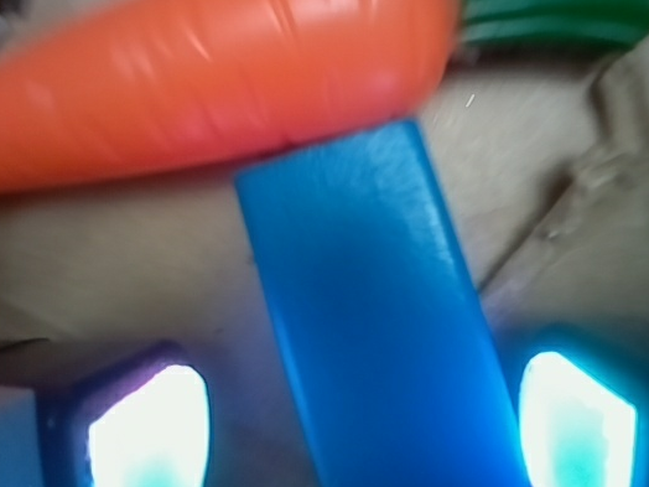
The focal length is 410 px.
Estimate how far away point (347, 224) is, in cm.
6.0
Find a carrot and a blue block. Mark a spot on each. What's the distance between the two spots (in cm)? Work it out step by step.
Carrot: pixel (309, 35), depth ≈ 5.1 cm
Blue block: pixel (383, 332), depth ≈ 6.0 cm
Offset across the image ≈ 4.1 cm
Depth offset = 6.0 - 5.1 = 0.9 cm
Total distance = √(offset across the image² + depth offset²) = √(4.1² + 0.9²) = 4.2 cm
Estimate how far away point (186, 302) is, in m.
0.074
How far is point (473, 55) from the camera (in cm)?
6.9
